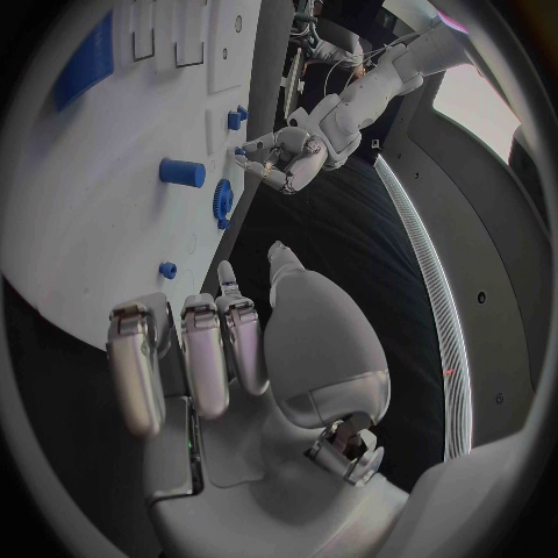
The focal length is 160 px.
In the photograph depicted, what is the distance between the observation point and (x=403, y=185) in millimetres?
1662

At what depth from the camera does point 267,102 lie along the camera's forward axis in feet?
1.244

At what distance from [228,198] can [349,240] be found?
3.541ft

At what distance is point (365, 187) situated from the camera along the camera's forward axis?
1.738 metres

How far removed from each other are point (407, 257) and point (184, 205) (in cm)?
180.2

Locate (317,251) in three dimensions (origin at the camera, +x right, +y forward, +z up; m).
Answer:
(0.276, 0.979, 0.138)

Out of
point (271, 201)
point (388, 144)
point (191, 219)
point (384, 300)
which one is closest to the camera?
point (191, 219)

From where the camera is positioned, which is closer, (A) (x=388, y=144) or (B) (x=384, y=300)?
(B) (x=384, y=300)

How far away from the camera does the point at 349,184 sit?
5.339 ft

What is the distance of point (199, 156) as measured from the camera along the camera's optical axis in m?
0.157

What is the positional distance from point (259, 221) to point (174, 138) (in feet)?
2.989

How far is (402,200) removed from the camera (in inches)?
64.15

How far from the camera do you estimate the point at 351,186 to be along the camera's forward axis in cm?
161.2

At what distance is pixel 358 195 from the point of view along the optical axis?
1539 mm

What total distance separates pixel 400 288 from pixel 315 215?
0.835 metres

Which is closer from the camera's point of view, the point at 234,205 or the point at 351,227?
the point at 234,205

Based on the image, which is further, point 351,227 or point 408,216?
point 408,216

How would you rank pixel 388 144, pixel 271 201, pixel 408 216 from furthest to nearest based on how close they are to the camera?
pixel 388 144
pixel 408 216
pixel 271 201

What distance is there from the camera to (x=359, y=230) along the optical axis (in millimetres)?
1206

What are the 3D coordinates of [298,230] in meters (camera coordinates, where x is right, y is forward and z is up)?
(0.155, 1.026, 0.257)

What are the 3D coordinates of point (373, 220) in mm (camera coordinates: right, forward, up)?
(1006, 1368, 475)

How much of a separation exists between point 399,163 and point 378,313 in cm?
224.4

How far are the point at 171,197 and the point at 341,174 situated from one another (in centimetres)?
208.2
